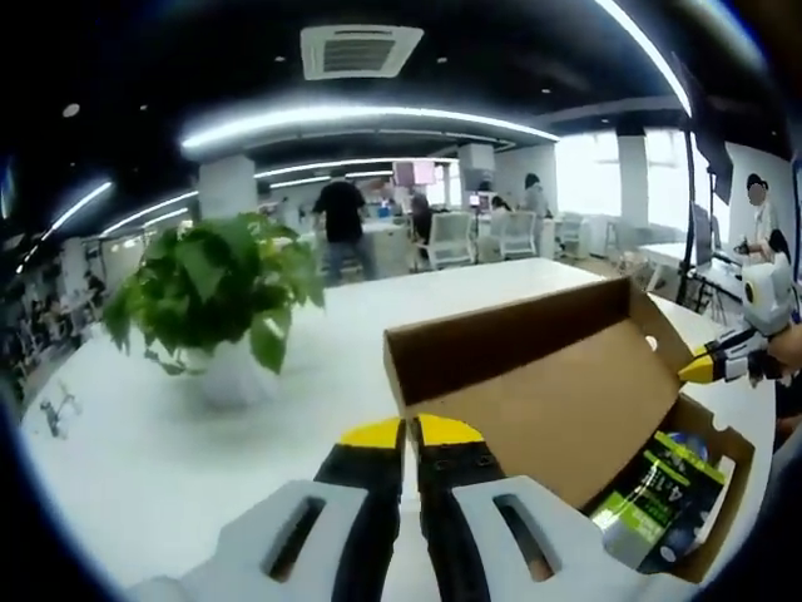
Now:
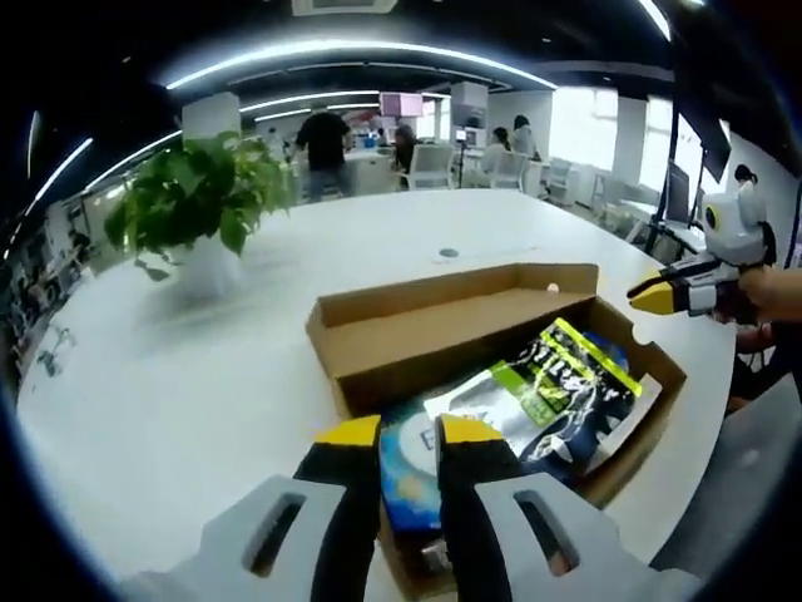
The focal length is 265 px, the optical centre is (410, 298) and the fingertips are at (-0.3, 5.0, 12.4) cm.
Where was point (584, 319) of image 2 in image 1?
[669, 418]
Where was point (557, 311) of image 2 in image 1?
[657, 427]
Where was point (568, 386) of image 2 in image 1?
[671, 498]
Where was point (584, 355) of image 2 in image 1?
[680, 462]
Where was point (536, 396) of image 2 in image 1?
[647, 517]
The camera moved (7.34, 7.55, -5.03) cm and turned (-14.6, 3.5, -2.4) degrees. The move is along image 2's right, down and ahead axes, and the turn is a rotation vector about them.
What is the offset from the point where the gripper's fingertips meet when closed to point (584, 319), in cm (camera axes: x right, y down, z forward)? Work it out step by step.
Match in image 1: (669, 418)
Lens distortion: too large to triangulate
Depth by eye ≈ 26.4 cm
Right of the camera ≈ 20.5 cm
Down from the camera ≈ 2.4 cm
From the fingertips = (right, down, depth) - fingertips = (20.5, 2.4, 26.4) - (-0.3, 5.0, 12.4) = (20.8, -2.6, 14.0) cm
Between the fingers? no
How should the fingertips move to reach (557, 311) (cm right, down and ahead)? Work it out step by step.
Match in image 1: (657, 427)
Lens distortion: too large to triangulate
Depth by eye ≈ 23.5 cm
Right of the camera ≈ 14.5 cm
Down from the camera ≈ 1.3 cm
From the fingertips = (right, down, depth) - fingertips = (14.5, 1.3, 23.5) - (-0.3, 5.0, 12.4) = (14.8, -3.7, 11.1) cm
Between the fingers? no
